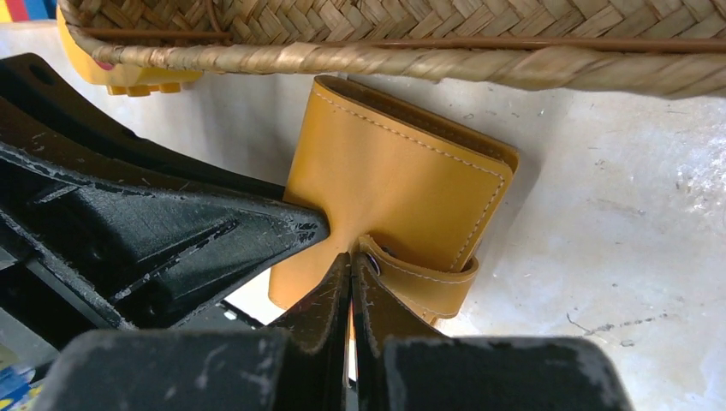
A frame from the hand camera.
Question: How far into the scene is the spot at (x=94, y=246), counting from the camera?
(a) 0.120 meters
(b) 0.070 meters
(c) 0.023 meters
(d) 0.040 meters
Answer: a

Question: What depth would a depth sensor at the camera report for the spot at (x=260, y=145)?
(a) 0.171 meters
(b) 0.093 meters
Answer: a

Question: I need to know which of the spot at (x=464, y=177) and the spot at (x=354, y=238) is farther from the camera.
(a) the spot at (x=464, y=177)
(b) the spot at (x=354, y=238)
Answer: b

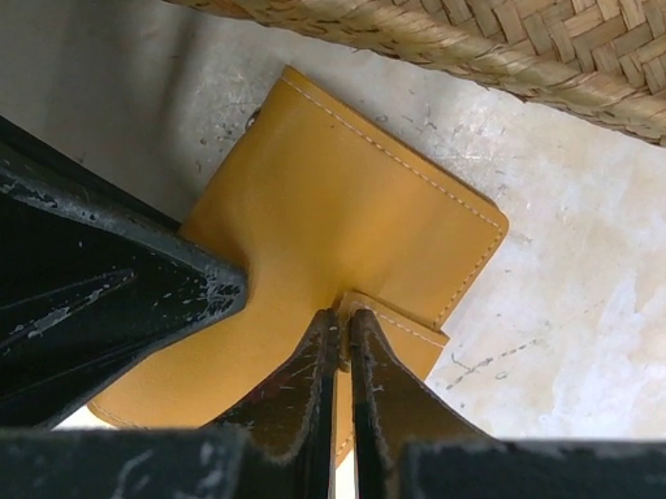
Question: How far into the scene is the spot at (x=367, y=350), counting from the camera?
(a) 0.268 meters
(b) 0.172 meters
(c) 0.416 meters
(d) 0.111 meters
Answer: d

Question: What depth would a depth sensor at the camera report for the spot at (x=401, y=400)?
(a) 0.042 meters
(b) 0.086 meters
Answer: b

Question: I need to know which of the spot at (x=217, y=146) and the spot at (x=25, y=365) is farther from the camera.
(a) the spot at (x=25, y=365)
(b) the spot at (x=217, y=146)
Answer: b

